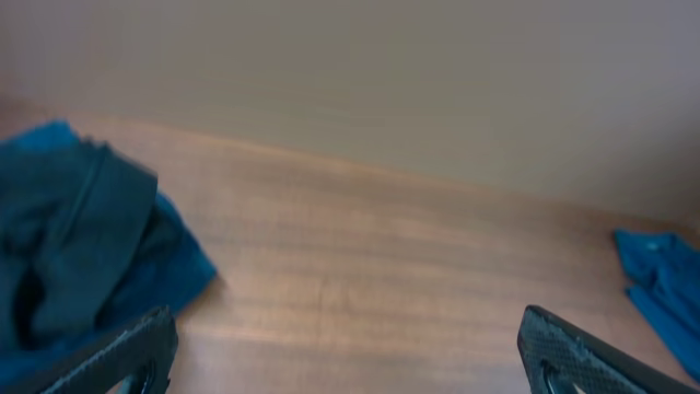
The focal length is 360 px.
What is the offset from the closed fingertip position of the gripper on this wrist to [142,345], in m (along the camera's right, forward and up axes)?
(-0.046, -0.015, 0.000)

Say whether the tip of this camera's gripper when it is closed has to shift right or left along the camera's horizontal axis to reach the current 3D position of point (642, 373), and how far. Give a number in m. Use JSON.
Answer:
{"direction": "right", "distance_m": 0.051}

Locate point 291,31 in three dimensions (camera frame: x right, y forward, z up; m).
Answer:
(-0.089, 0.530, 0.249)

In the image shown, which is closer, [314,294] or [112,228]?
[112,228]

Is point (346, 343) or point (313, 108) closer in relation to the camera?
point (346, 343)

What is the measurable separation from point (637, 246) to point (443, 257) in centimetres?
45.5

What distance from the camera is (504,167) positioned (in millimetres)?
728

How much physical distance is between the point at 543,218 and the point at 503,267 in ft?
0.679

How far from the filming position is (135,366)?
0.078m

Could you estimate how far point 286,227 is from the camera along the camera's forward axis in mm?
547

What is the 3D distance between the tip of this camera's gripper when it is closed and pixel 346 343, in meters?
0.375

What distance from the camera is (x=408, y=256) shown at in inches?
22.31

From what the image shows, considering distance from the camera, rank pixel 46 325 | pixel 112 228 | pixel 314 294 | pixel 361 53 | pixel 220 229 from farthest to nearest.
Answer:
pixel 361 53
pixel 220 229
pixel 314 294
pixel 112 228
pixel 46 325

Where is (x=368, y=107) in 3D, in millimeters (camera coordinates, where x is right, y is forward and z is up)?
(31, 624, 158)

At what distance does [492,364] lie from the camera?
0.468 meters

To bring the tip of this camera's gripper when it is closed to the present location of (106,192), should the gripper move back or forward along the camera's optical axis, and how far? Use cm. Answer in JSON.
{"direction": "forward", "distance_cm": 22.7}

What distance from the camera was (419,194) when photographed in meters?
0.687

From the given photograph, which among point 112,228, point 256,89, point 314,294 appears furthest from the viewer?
point 256,89

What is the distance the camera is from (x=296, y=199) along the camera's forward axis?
0.595m

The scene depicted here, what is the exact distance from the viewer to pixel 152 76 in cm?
57.4

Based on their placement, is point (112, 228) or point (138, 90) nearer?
point (112, 228)

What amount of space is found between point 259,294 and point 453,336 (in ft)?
0.877

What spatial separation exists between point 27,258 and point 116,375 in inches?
11.35

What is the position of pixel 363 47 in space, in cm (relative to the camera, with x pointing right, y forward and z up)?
(2.0, 54.9, 23.3)

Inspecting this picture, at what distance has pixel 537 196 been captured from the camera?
78.9 centimetres

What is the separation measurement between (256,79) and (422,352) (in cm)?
48.3

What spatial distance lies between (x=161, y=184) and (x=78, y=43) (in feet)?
0.808
